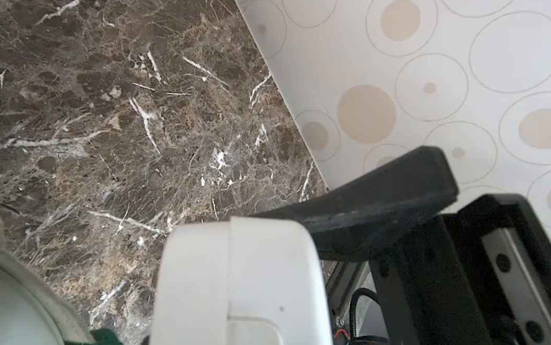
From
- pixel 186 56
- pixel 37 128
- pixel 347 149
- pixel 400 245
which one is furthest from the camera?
pixel 347 149

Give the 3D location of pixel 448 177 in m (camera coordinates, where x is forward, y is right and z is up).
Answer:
(0.126, 0.058, -0.001)

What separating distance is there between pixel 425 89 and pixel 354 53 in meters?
0.128

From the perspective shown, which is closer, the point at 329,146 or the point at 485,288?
the point at 485,288

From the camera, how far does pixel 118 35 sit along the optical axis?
398 millimetres

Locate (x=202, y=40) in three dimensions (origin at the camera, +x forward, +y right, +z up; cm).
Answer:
(50.9, -11.1, 18.6)

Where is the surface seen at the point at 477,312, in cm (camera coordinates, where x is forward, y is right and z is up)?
(12.8, 6.7, -4.4)

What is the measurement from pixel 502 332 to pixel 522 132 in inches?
20.75

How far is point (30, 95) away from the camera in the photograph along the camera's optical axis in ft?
1.015

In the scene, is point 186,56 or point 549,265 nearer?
point 549,265

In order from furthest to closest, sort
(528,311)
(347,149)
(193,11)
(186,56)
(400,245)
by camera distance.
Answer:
1. (347,149)
2. (193,11)
3. (186,56)
4. (400,245)
5. (528,311)

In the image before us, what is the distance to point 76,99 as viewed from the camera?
34.3 cm

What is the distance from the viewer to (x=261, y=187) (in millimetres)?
533

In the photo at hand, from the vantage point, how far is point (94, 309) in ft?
1.028

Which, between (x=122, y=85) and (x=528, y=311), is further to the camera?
(x=122, y=85)

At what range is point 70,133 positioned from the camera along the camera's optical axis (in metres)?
0.331

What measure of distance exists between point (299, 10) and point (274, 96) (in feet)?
0.510

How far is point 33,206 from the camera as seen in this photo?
11.50 inches

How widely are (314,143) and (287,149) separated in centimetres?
13.8

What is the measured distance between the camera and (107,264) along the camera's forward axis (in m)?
0.331

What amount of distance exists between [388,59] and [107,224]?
49.1 cm

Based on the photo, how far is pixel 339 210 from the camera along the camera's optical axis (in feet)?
0.409

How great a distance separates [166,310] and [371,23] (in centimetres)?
59.4
